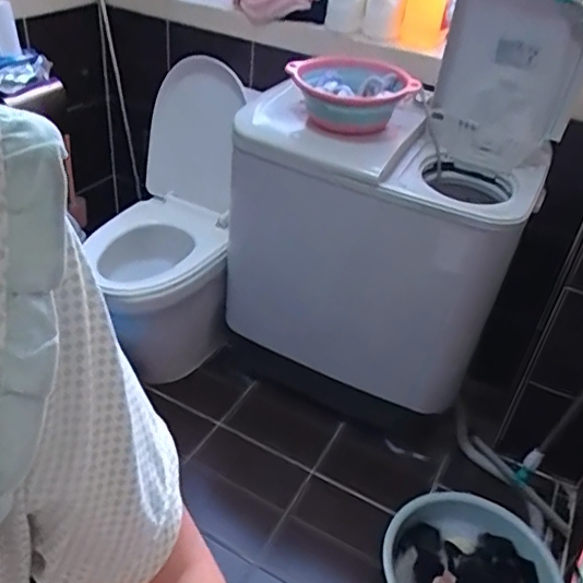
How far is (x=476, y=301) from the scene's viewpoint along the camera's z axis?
1.54 m

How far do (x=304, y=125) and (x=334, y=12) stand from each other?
0.47m

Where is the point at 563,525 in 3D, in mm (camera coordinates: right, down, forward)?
(710, 610, 1588)

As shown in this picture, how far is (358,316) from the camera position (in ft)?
6.17

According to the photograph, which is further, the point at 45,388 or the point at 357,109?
the point at 357,109

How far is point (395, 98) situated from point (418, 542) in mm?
1081

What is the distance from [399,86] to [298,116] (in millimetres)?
254

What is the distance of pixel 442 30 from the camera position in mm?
1764

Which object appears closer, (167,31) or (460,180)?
(460,180)

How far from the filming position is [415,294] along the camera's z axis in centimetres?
165.4

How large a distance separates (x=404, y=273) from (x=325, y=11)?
0.79 metres

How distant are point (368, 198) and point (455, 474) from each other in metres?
0.97

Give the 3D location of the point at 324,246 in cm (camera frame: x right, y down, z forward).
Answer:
(9.5, -12.9, 173.0)

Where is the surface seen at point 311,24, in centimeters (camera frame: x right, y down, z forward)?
(5.8, -76.9, 175.5)

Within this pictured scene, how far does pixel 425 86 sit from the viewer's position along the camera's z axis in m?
1.60

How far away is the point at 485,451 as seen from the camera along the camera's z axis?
5.916ft

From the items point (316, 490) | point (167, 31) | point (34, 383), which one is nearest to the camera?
point (34, 383)

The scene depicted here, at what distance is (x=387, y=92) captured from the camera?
1.45 metres

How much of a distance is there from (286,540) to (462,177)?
1043mm

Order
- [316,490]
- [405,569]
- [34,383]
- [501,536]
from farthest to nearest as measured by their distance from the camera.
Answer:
[316,490]
[501,536]
[405,569]
[34,383]

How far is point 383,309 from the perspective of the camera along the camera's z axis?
1788mm

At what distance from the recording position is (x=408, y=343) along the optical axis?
1.83 meters
